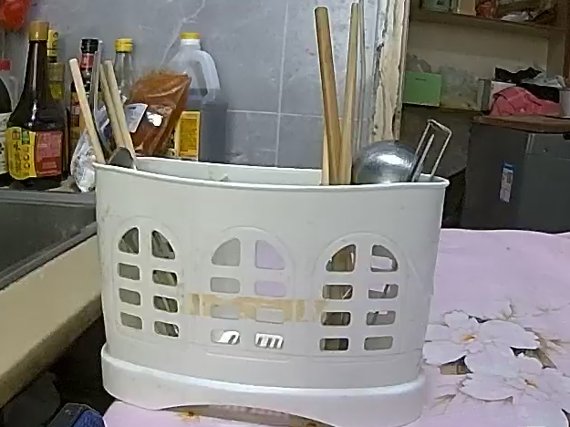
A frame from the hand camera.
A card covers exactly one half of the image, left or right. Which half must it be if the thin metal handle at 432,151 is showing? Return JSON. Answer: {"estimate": "left"}
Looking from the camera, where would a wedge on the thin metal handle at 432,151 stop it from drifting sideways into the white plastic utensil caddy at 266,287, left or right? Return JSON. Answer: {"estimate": "left"}
